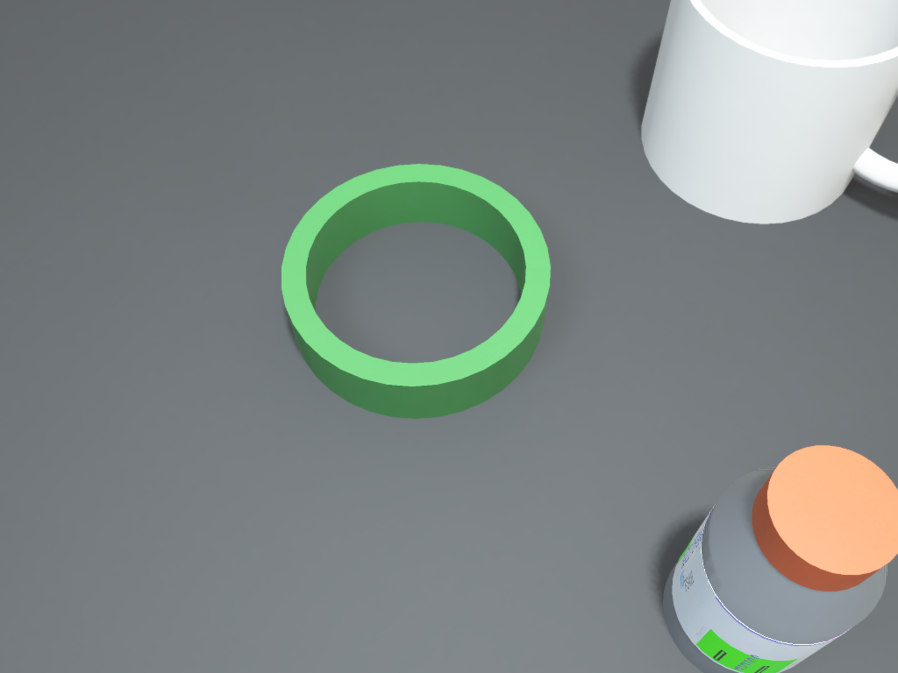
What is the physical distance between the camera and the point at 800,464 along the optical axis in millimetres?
210

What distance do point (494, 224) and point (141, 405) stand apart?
14.1cm

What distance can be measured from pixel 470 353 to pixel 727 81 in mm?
125

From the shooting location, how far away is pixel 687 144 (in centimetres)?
34.2

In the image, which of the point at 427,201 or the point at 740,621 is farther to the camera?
the point at 427,201

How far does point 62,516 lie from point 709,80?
258 mm

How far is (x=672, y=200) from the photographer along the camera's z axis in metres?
0.363

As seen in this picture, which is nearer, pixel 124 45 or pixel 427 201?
pixel 427 201

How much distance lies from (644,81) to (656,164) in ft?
0.165

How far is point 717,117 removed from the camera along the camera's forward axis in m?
0.321

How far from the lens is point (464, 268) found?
1.141 feet

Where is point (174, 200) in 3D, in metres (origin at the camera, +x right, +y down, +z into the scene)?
(-0.109, -0.054, 0.366)

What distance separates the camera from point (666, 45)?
13.10 inches

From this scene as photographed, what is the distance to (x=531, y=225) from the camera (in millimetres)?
327

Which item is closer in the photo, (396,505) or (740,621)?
(740,621)

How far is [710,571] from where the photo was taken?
23.0 centimetres

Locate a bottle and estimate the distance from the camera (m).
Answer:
(784, 563), 0.206 m

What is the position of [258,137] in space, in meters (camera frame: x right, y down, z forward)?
(-0.079, -0.083, 0.383)
